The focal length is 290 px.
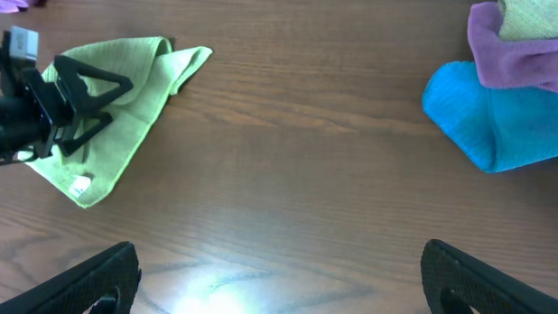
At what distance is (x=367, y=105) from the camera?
0.372 metres

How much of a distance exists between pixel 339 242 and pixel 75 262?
35.2cm

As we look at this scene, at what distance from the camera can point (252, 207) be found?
36.6cm

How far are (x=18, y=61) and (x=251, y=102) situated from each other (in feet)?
0.847

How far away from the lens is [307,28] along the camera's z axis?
411 millimetres

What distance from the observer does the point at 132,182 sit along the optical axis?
0.402 m

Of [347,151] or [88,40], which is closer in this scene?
[347,151]

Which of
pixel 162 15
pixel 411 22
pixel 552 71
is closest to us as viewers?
pixel 552 71

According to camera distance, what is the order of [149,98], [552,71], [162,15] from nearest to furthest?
[552,71], [149,98], [162,15]

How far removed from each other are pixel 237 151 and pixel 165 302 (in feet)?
0.681

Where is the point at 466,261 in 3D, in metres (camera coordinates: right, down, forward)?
(0.049, 0.028, 0.077)

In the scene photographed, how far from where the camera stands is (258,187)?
37.0 cm

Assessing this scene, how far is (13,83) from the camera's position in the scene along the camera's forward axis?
300mm

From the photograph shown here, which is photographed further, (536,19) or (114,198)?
(114,198)

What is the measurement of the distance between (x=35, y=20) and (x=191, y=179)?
16.93 inches

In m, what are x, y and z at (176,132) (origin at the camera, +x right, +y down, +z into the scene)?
(-0.144, -0.035, 0.408)

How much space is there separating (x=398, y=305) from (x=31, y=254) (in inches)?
19.07

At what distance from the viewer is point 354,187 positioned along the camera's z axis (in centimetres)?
35.1

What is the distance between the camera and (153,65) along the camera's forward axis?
0.415 m

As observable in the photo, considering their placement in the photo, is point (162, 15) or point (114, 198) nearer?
point (114, 198)

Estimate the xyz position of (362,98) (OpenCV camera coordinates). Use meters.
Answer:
(0.106, -0.074, 0.375)

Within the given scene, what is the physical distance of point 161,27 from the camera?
0.455 metres

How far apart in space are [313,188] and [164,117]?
9.21 inches
